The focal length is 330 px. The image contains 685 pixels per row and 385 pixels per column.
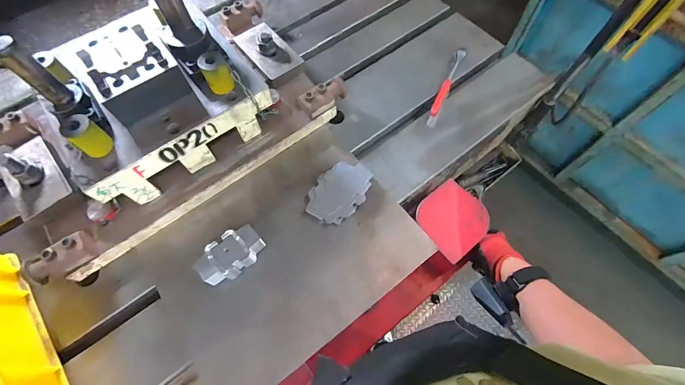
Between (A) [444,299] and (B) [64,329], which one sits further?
(A) [444,299]

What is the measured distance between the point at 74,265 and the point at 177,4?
447 mm

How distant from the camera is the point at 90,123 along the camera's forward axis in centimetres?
48.6

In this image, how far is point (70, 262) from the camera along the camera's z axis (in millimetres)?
521

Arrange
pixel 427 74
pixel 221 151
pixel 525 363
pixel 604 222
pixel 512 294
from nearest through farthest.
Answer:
1. pixel 525 363
2. pixel 512 294
3. pixel 221 151
4. pixel 427 74
5. pixel 604 222

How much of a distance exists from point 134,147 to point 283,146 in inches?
9.85

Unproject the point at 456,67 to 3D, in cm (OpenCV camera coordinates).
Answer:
(25.7, -28.1, 73.6)

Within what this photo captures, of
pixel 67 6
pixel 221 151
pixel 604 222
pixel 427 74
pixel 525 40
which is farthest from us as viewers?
pixel 604 222

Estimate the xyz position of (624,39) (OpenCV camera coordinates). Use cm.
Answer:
(63.6, -34.5, 73.5)

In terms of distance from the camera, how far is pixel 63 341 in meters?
0.530

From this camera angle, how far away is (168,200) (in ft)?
1.956

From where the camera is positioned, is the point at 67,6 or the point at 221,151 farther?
the point at 67,6

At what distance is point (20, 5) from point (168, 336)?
7.801ft

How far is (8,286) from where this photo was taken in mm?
535

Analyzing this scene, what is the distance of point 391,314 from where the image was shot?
64.3cm

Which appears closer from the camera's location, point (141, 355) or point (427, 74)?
point (141, 355)

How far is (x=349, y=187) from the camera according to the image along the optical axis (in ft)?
1.994

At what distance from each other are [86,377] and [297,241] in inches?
15.30

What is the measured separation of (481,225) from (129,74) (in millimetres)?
637

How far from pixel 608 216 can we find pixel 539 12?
4.464 feet

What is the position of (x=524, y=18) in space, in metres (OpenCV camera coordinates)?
(0.962, -0.922, 1.729)

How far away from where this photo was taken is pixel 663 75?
1.591 metres

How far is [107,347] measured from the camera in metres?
0.530
